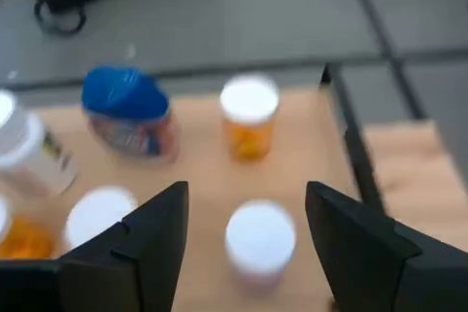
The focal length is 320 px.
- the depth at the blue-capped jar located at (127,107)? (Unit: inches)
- approx. 8.8 in
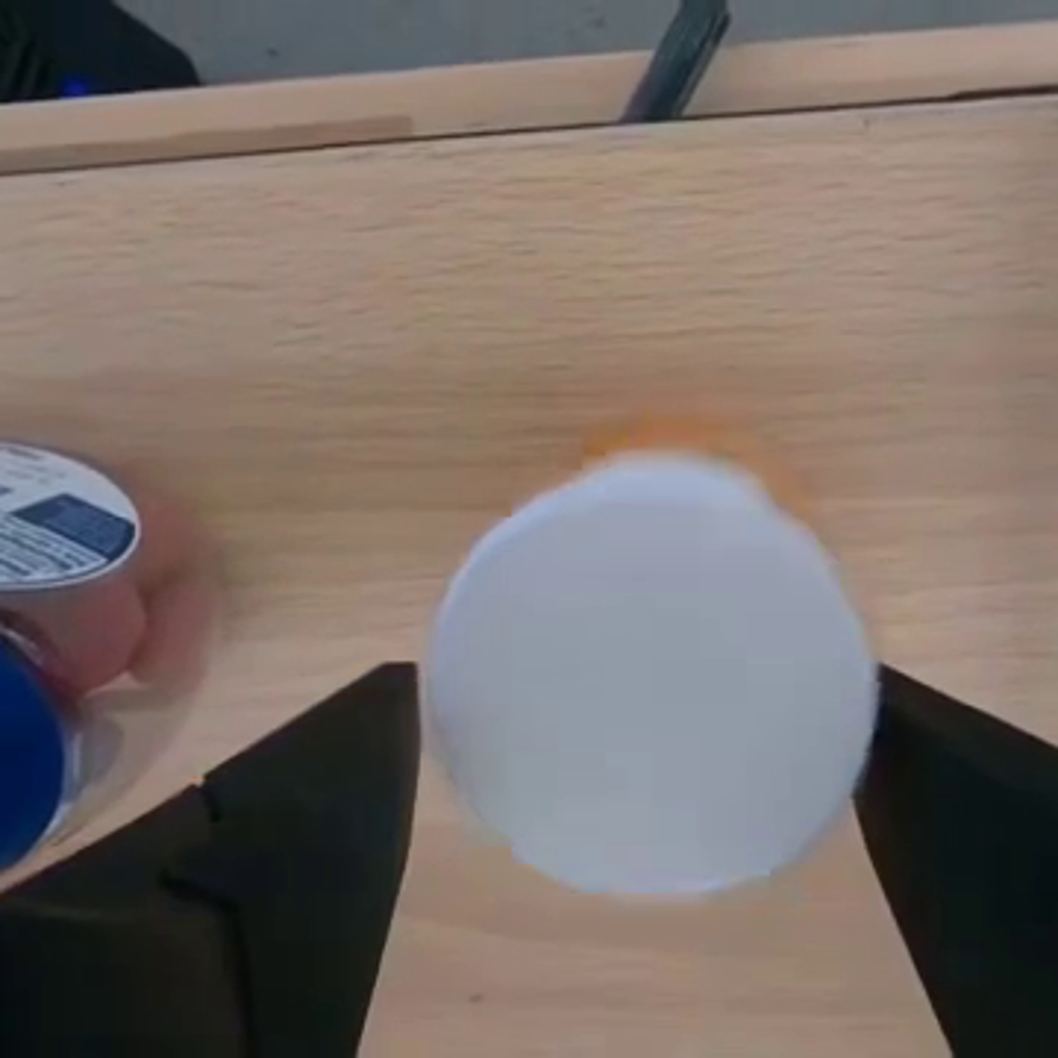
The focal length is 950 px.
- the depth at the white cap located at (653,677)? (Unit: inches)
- approx. 3.4 in
